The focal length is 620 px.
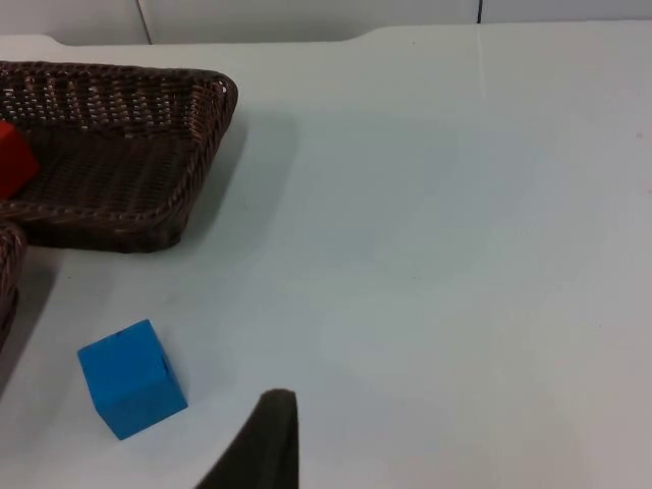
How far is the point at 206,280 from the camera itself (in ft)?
1.638

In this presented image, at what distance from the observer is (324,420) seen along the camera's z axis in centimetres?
41.5

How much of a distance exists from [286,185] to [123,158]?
15.7cm

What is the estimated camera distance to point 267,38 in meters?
0.749

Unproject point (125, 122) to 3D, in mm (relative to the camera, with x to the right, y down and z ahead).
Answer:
(-191, -134, 601)

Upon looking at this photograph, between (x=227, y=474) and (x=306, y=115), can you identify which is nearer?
(x=227, y=474)

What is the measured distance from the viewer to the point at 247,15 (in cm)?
72.9

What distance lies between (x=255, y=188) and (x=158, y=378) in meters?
0.224

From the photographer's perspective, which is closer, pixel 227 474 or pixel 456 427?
pixel 227 474

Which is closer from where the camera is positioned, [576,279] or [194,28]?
[576,279]

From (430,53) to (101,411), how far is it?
0.501m

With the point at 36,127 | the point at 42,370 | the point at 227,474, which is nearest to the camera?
the point at 227,474

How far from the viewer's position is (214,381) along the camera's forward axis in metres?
0.440

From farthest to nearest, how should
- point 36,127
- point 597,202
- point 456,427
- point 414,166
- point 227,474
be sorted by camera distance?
point 36,127
point 414,166
point 597,202
point 456,427
point 227,474

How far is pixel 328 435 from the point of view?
0.408 meters

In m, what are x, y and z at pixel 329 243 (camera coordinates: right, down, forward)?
(0.004, -0.015, 0.514)

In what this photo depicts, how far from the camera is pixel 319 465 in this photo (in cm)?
39.6

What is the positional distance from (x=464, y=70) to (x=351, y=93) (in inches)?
4.75

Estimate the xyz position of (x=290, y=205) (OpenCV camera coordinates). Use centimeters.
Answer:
(-3.0, -5.1, 54.6)

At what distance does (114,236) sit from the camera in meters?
0.500

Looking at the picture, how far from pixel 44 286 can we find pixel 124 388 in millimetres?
170

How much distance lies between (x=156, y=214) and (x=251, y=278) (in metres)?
0.089

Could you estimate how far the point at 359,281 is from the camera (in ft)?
1.596
